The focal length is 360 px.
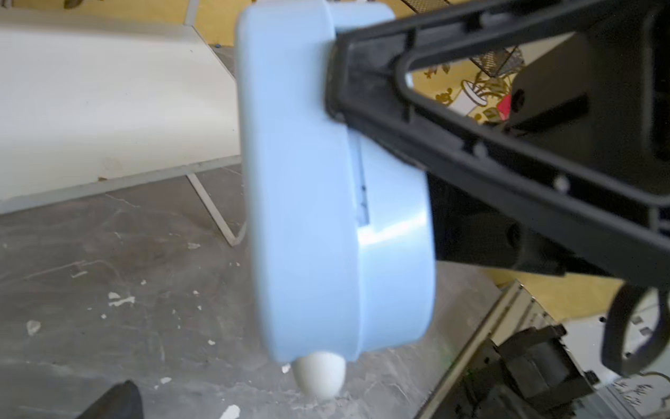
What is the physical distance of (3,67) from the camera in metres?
0.237

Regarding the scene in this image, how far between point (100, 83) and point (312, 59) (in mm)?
285

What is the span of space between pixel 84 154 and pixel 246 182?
0.220 meters

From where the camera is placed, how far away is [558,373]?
39.1 centimetres

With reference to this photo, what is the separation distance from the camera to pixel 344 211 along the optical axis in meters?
0.077

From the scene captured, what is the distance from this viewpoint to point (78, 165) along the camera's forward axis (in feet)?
0.728

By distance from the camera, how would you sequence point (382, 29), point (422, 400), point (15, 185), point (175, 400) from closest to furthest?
point (382, 29) < point (15, 185) < point (175, 400) < point (422, 400)

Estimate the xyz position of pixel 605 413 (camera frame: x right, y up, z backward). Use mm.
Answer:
(446, -319, -642)

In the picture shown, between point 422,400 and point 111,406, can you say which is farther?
point 422,400

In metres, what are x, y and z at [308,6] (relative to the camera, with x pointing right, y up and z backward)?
(-0.006, 0.043, -0.080)

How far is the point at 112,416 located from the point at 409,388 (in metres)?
0.437

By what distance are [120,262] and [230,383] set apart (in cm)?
16.6

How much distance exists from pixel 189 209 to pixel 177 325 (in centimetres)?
14.8

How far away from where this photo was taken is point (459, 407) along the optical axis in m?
0.466

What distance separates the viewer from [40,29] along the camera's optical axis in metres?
0.279

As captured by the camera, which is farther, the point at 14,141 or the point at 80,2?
the point at 80,2

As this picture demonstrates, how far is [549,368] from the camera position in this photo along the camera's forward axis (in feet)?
1.294

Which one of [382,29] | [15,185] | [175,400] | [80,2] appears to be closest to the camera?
[382,29]

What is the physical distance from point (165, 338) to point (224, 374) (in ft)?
0.222

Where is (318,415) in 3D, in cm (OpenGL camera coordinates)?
(-1.9, -20.2, -37.6)

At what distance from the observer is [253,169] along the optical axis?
0.244 ft

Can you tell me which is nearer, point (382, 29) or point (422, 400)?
point (382, 29)

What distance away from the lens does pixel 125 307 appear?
336 mm
